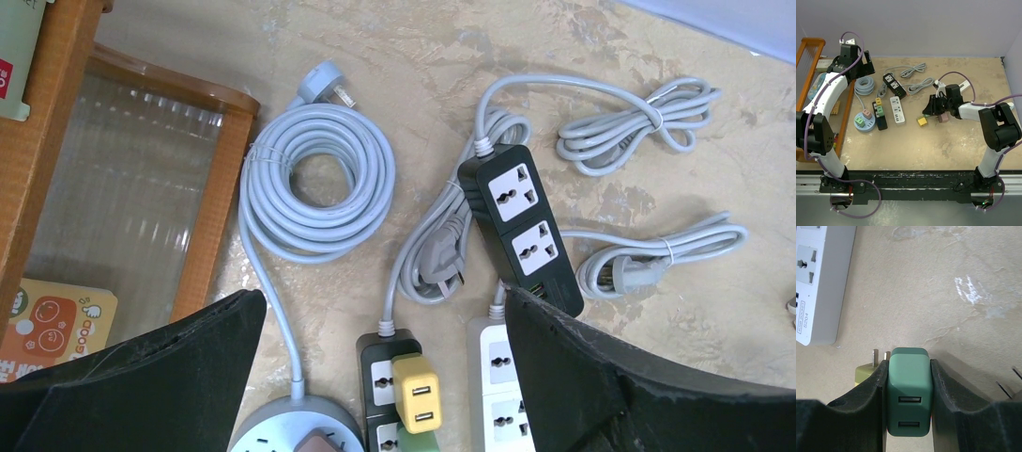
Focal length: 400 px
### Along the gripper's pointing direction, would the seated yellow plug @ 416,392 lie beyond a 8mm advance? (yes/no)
yes

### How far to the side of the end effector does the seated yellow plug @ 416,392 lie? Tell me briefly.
Probably 16mm to the right.

